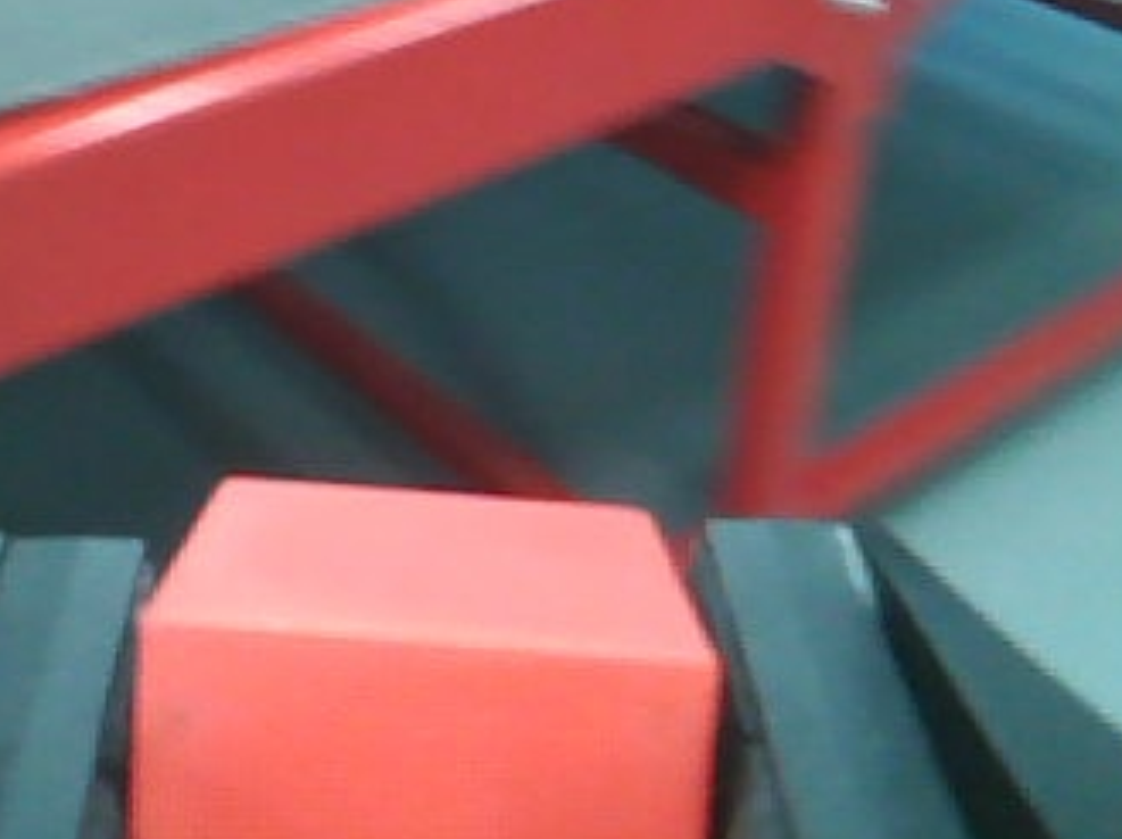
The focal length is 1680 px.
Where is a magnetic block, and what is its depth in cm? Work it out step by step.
Position in the image: (421, 820)
Endpoints: (132, 765), (712, 786)
Size in the image = √((712 − 132)² + (786 − 765)²) = 580 px
Actual size ≈ 3.4 cm
Depth = focal length × actual size / size in the image = 1680 × 3.4 / 580 = 9.8 cm
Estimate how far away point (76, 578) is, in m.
0.107
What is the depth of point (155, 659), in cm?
10.2
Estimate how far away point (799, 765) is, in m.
0.090
